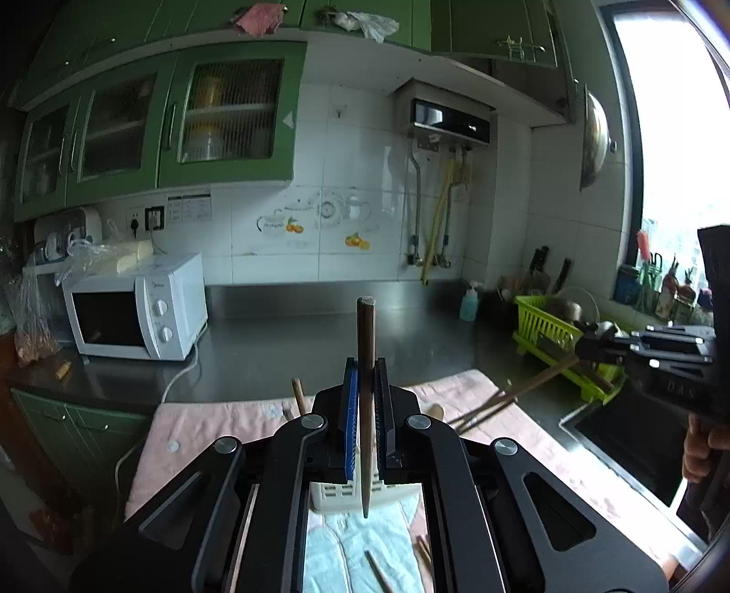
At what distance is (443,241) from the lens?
1159 millimetres

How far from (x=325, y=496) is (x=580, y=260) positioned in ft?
3.68

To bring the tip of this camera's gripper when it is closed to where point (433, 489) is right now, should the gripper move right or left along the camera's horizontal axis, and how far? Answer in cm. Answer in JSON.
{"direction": "right", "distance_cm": 1.6}

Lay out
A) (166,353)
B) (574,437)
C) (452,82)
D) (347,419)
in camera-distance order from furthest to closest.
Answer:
(452,82)
(166,353)
(574,437)
(347,419)

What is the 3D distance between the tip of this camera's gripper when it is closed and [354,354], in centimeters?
69.1

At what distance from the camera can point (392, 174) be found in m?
1.03

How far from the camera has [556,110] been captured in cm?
77.5

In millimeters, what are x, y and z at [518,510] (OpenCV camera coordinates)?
(35, 50, 44)

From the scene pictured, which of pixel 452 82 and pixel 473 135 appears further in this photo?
pixel 473 135

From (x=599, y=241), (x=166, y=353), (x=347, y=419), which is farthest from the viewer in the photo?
(x=599, y=241)

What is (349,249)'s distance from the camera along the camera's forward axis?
1079mm

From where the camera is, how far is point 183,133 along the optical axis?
1.685 ft

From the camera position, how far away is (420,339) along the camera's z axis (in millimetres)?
934

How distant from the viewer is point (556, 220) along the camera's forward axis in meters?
0.95

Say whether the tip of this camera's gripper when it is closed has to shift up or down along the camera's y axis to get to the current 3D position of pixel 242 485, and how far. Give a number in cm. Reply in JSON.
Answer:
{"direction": "down", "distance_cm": 1.9}

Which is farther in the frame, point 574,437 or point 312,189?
point 312,189

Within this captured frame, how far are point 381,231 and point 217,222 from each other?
0.63m

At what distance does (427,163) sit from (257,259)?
77.5 centimetres

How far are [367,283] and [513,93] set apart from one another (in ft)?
3.02

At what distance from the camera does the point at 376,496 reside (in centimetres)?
32.1

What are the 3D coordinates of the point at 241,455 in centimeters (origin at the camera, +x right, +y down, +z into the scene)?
(-3.7, 4.6, 6.6)

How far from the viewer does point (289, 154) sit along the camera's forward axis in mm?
617

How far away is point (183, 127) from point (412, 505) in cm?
93.3

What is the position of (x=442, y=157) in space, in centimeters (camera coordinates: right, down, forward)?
(31.7, -58.2, 106.3)

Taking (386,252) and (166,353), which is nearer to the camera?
(166,353)

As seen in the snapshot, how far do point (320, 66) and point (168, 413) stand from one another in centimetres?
104.1

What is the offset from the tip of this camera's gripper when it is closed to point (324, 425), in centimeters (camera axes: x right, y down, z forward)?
(-1.3, 0.5, -5.2)
